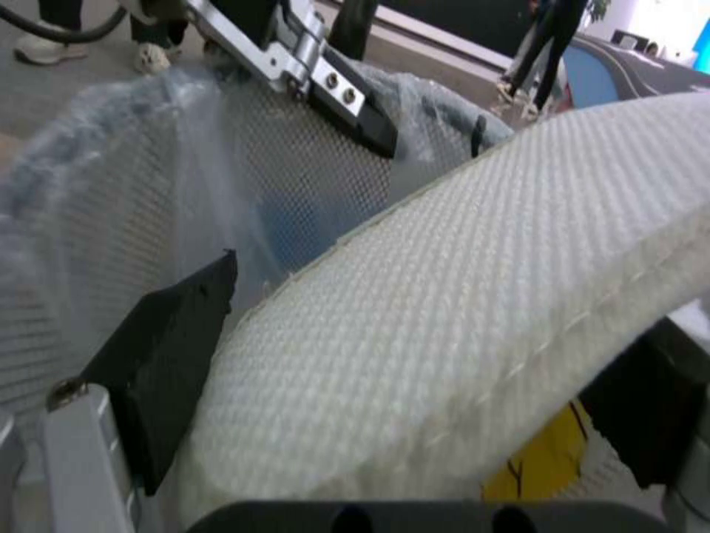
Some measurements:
Prompt: What's the camera's distance to the spot at [702, 403]?
Response: approx. 2.8 inches

